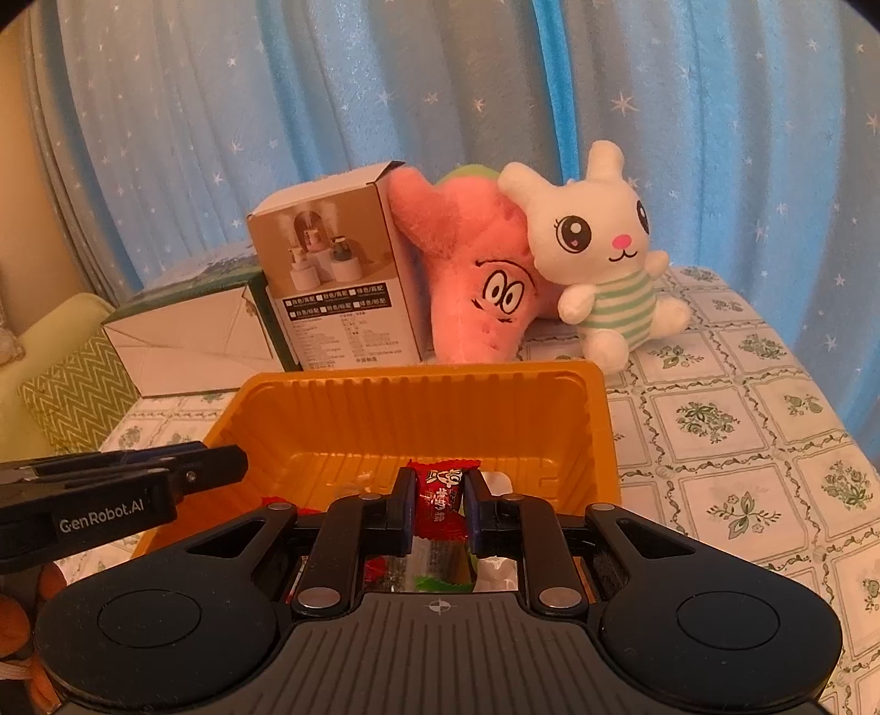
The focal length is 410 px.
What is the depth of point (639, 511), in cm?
23.1
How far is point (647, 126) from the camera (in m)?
0.379
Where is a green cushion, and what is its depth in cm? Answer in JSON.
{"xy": [87, 378], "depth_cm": 82.8}
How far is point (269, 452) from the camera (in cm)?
31.2
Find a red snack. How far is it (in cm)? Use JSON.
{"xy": [438, 520], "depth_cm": 12.9}
